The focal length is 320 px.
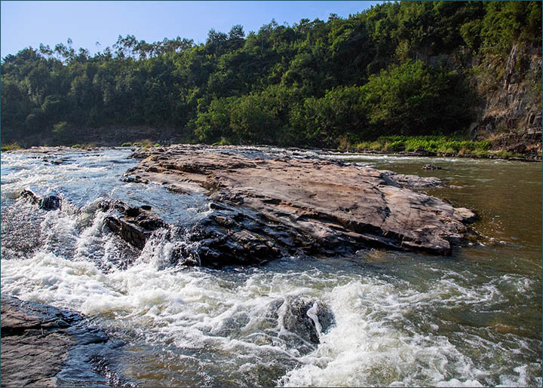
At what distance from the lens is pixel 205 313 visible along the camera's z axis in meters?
4.66

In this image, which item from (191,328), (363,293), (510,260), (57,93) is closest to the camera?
(191,328)

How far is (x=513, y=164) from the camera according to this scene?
20188 millimetres

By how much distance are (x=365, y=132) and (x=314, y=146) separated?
6499 mm

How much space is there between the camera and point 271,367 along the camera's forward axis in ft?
11.7

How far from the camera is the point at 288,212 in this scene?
7.93 meters

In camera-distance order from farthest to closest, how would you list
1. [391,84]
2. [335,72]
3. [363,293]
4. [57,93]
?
[57,93] > [335,72] > [391,84] > [363,293]

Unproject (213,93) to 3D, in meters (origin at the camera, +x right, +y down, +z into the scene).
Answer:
(-11.70, -20.34, 64.38)

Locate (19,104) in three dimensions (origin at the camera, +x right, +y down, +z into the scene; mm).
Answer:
(-52485, -18672, 66062)

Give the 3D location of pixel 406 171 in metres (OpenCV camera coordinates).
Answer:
(7.94, -1.33, 18.73)

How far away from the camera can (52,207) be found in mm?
9406

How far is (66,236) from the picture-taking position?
7.75 m

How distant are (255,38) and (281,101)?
33.8 m

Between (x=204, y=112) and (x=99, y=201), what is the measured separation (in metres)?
53.8

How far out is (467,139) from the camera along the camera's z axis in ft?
105

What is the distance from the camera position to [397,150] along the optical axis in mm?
32688

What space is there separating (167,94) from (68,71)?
26472 mm

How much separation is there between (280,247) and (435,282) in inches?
119

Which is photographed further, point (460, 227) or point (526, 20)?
point (526, 20)

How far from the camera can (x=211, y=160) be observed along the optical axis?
13055 millimetres

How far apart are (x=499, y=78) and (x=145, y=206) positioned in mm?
38678

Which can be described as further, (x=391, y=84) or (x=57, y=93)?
(x=57, y=93)

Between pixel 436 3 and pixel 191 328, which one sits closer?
pixel 191 328
